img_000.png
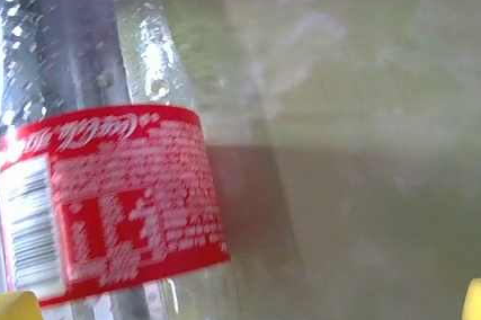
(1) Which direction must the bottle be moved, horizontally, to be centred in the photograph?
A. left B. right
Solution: B. right
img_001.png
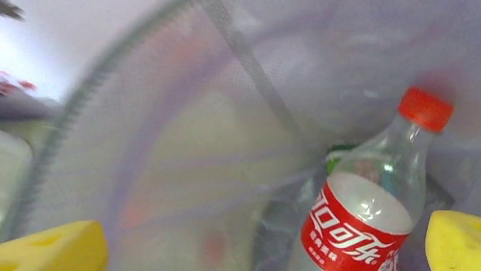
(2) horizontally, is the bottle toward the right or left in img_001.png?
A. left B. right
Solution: B. right
